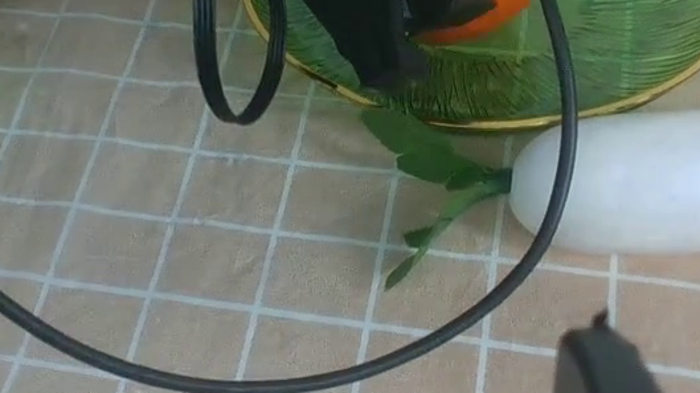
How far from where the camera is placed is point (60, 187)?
559mm

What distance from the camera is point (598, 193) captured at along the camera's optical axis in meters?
0.481

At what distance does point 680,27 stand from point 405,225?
0.162 metres

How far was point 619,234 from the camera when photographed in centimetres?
48.5

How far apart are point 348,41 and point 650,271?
0.163 metres

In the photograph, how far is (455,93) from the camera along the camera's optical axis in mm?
565

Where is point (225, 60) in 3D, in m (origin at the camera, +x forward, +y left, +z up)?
(0.597, 0.062, 0.068)

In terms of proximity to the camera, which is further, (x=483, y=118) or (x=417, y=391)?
(x=483, y=118)

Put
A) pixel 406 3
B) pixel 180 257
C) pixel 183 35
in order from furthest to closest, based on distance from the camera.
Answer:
pixel 183 35 > pixel 180 257 > pixel 406 3

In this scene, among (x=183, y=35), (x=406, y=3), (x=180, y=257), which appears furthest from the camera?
(x=183, y=35)

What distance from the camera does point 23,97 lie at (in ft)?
1.943

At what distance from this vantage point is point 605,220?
482 mm

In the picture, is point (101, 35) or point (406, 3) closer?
point (406, 3)

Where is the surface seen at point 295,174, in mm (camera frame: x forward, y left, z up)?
(553, 25, 10)

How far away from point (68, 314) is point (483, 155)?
0.643 feet

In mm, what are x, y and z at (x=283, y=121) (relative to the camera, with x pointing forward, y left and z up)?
(572, 31, 36)

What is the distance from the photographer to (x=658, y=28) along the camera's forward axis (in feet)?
1.901

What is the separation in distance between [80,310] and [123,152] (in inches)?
3.36

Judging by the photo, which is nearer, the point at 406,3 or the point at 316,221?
the point at 406,3

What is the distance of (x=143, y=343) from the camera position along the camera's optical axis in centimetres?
51.0

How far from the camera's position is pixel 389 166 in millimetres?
552

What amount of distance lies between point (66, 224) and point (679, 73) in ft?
0.917

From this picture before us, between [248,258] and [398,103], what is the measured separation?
104 millimetres
